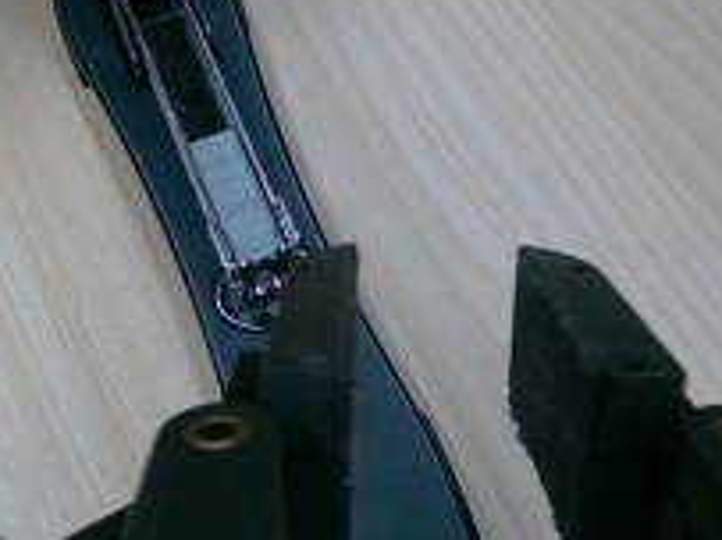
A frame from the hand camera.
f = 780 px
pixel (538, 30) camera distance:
251 mm.
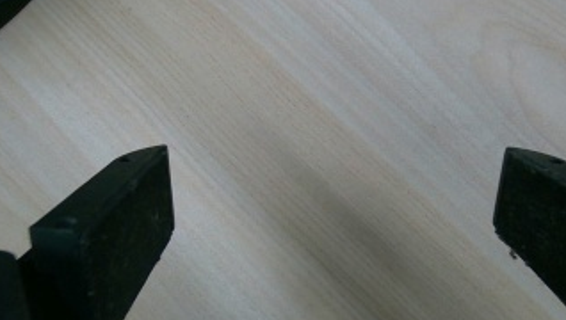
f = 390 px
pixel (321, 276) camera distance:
145 mm.
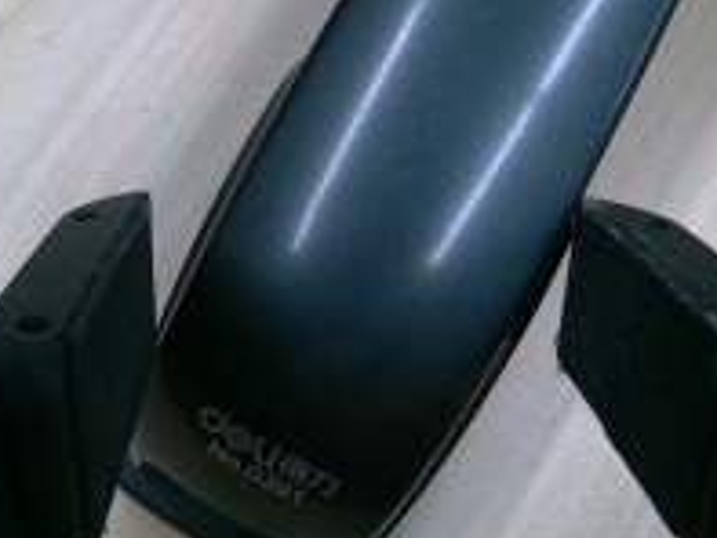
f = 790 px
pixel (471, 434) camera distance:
157 mm.
